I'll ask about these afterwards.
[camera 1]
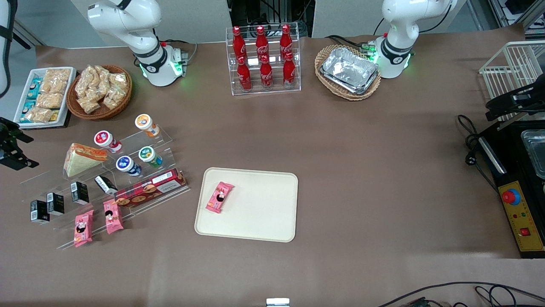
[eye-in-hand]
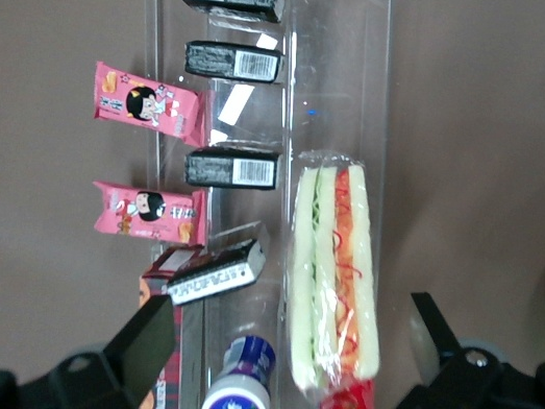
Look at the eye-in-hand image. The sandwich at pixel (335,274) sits 25.6 centimetres from the camera.
